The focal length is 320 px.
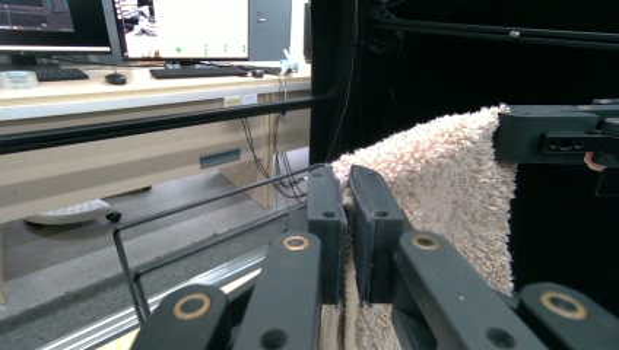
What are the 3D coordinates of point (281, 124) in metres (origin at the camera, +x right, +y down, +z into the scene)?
(-0.151, -0.264, 1.657)

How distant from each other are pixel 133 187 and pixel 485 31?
1425 mm

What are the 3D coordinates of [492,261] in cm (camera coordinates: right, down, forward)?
(10.2, 4.9, 17.6)

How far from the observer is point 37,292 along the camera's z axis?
120.6 centimetres

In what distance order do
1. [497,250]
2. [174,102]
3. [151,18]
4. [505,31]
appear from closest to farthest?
1. [497,250]
2. [505,31]
3. [174,102]
4. [151,18]

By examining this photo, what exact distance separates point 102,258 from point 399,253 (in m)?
1.64

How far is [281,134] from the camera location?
1684 millimetres

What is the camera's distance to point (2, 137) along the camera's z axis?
73.1 cm

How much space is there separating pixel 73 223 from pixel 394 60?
174.1 cm

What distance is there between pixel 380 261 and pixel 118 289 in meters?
1.46

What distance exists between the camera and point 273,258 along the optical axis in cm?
6.6

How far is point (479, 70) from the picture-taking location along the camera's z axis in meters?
1.12

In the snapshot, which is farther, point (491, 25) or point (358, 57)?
point (358, 57)

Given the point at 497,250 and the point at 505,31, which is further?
the point at 505,31

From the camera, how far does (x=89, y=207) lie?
1.54m

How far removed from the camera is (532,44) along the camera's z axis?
0.91 m

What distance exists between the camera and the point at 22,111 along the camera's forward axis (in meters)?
0.95

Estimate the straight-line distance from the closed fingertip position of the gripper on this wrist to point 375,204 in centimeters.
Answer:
3.0

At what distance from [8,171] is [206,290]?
1.37 m

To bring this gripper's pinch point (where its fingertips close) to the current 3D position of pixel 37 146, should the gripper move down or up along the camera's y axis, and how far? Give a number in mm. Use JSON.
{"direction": "up", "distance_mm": 78}

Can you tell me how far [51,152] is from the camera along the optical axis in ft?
3.56

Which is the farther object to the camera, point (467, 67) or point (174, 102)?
point (174, 102)

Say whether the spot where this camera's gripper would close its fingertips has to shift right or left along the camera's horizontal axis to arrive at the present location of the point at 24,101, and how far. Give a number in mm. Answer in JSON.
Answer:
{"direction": "left", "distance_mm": 893}

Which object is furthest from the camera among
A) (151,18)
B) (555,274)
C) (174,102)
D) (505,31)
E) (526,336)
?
(151,18)

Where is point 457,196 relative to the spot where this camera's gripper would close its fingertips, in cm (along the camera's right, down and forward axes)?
(6.8, 0.4, 5.2)

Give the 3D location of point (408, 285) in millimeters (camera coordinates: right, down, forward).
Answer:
(21, 23, 67)

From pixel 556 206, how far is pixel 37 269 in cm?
195.3
